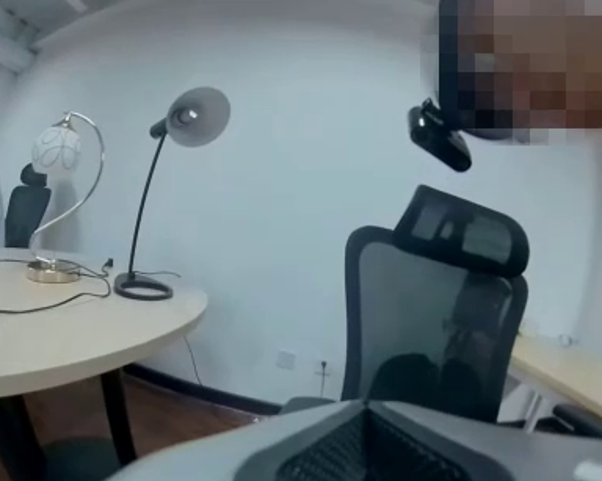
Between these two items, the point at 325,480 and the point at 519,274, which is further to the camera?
the point at 519,274

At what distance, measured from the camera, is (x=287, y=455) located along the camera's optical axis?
2.08 inches

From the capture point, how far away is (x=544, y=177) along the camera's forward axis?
0.935 meters

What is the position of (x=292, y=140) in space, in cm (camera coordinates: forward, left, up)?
(110.1, 4.8, 46.5)

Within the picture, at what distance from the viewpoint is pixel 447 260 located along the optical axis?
1.422 feet

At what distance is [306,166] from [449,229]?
0.768 m

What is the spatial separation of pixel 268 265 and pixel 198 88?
757 millimetres

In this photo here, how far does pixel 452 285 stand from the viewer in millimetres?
428

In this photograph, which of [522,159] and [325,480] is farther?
[522,159]

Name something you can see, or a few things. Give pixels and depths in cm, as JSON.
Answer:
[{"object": "desk lamp", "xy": [199, 118], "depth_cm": 48.7}]

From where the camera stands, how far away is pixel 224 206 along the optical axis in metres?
1.124

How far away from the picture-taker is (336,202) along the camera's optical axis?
1.052m

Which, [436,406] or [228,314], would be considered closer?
[436,406]

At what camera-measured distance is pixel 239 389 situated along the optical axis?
110.2 centimetres

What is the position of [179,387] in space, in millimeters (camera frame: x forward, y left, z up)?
(1182, 752, -817)

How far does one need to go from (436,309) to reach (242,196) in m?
0.946

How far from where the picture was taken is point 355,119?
3.536 feet

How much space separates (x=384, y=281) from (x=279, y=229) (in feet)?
2.280
